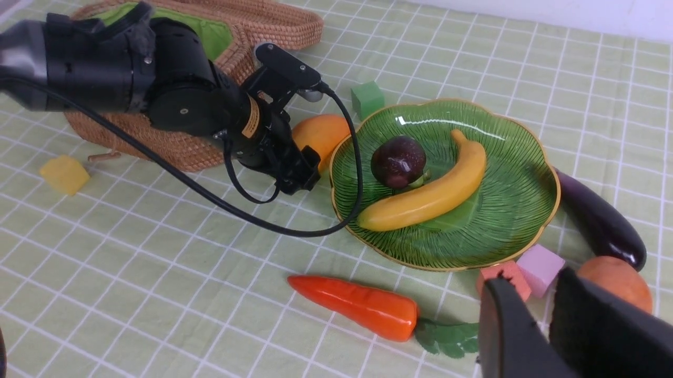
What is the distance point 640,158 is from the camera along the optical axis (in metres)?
0.581

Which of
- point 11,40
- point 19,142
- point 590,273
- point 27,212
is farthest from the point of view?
point 19,142

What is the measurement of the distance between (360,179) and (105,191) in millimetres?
335

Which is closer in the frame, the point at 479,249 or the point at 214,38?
the point at 479,249

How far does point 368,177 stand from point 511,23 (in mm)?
405

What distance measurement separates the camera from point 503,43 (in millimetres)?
747

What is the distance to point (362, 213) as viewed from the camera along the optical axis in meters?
0.516

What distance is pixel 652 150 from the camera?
588 millimetres

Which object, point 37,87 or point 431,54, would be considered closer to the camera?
point 37,87

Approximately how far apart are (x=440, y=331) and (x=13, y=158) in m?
0.621

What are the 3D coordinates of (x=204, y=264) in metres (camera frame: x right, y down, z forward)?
(-0.157, 0.075, 0.530)

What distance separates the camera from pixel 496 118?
1.927 ft

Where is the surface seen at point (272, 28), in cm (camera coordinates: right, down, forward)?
(-10.1, -23.0, 65.0)

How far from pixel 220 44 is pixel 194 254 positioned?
0.923 ft

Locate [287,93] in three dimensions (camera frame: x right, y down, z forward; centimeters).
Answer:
(-5.7, -10.0, 45.5)

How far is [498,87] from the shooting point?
68.4 centimetres

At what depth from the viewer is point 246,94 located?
43.2cm

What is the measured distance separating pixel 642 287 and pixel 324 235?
312 millimetres

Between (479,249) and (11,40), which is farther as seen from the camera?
(479,249)

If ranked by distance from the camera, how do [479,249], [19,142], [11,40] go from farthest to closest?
[19,142], [479,249], [11,40]

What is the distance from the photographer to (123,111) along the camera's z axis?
0.349 m

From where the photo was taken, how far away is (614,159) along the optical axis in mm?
583

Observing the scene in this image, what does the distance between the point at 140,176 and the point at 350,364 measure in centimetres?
37.2
